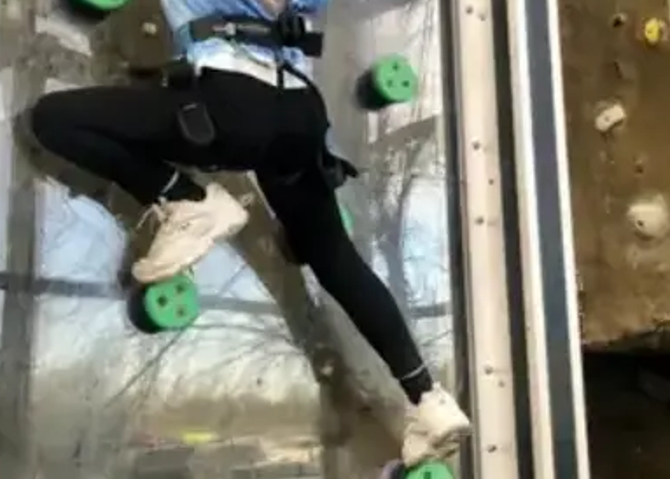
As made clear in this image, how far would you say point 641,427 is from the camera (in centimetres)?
213

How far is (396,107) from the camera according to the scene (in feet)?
4.99

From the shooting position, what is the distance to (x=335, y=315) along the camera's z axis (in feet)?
4.83

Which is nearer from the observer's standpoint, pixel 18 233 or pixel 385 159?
pixel 18 233

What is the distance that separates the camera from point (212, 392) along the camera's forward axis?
134 cm

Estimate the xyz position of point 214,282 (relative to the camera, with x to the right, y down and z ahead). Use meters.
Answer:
(-0.12, 0.04, 1.36)

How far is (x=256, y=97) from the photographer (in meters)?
1.28

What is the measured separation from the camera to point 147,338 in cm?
129

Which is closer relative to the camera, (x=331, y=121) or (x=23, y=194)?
(x=23, y=194)

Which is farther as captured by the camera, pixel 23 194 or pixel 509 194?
pixel 509 194

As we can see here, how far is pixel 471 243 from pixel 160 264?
375 mm

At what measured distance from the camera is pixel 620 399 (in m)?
2.14

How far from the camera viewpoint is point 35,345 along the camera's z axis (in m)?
1.19

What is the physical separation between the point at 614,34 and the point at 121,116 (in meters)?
1.04

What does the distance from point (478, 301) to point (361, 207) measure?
174mm

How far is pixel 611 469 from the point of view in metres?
2.17

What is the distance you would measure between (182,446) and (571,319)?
437mm

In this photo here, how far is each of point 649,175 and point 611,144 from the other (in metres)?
0.09

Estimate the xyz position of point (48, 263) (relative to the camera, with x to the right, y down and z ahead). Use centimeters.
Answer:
(-26, 2, 120)

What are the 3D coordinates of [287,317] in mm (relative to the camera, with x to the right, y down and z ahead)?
(-51, 83, 1435)

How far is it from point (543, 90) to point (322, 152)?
28 cm
